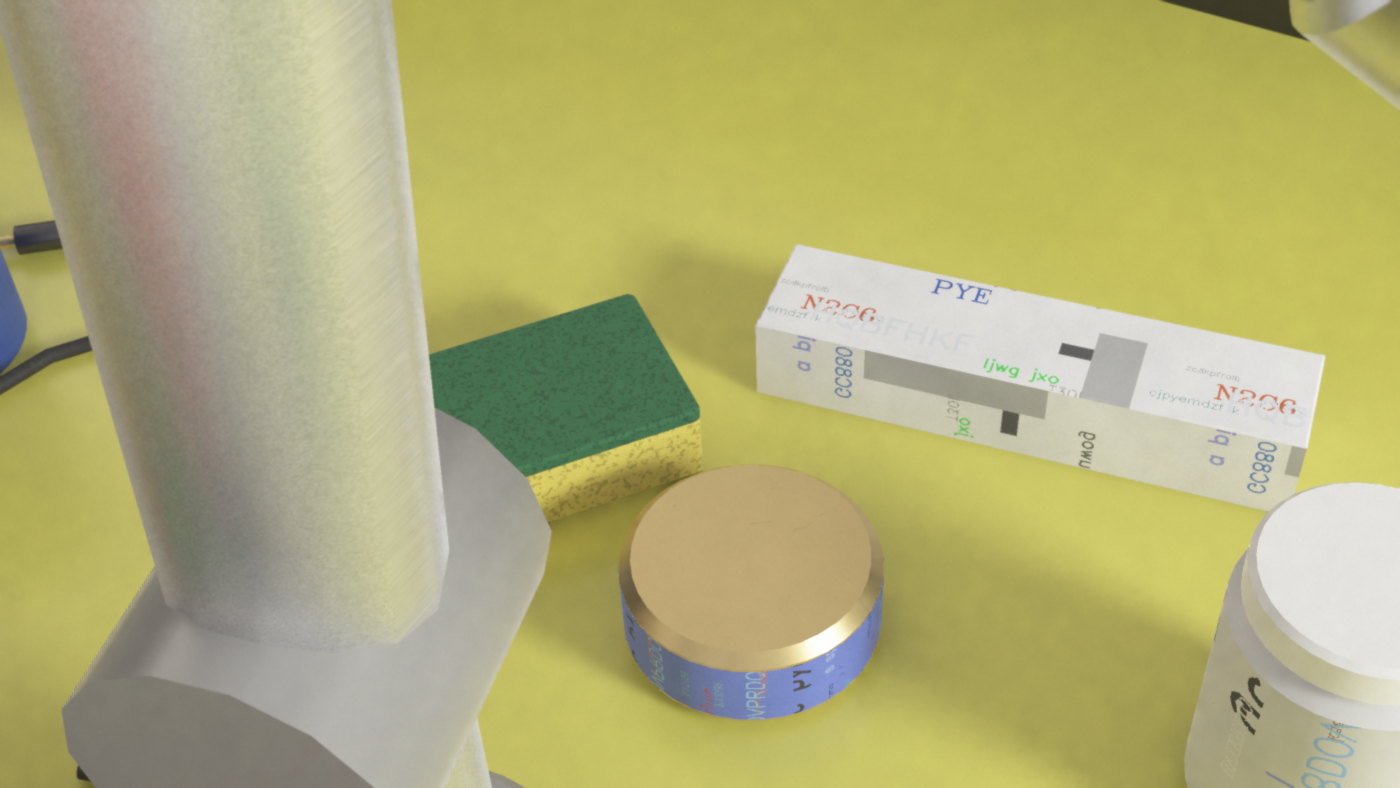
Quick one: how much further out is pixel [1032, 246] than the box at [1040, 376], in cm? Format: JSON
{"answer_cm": 10.1}

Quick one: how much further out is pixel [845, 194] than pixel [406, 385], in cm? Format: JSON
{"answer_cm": 42.8}

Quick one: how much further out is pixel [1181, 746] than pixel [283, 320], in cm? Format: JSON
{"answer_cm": 27.1}

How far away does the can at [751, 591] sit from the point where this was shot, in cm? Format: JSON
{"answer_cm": 59.4}

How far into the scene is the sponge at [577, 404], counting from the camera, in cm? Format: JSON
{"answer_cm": 65.7}

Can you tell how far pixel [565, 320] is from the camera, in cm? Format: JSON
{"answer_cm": 68.7}

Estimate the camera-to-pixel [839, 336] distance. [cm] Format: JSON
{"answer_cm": 67.2}

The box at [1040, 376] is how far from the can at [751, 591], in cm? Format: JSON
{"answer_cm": 13.6}

